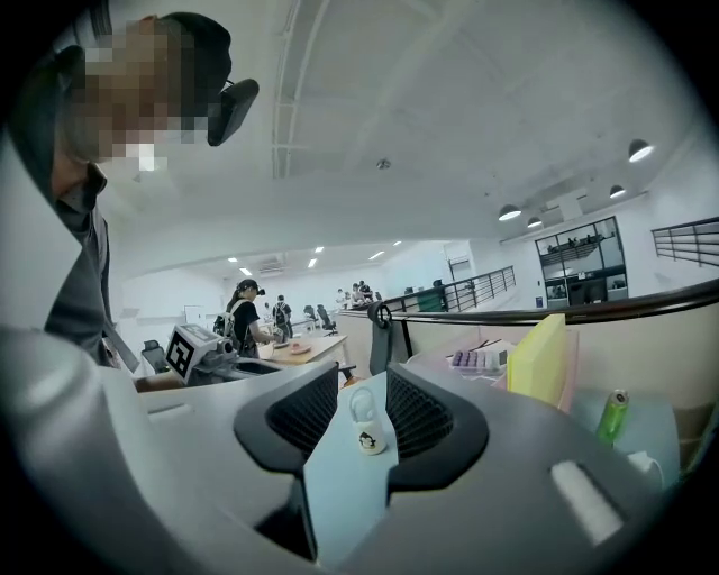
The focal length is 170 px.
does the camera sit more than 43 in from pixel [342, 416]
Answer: Nope.
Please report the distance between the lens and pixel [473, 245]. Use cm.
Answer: 451 cm.
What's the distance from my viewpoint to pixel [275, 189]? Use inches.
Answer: 93 in.
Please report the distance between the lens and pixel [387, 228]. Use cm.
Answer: 304 cm.
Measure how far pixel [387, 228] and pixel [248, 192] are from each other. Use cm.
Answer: 243 cm.
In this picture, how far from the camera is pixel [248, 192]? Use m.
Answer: 2.20 m.
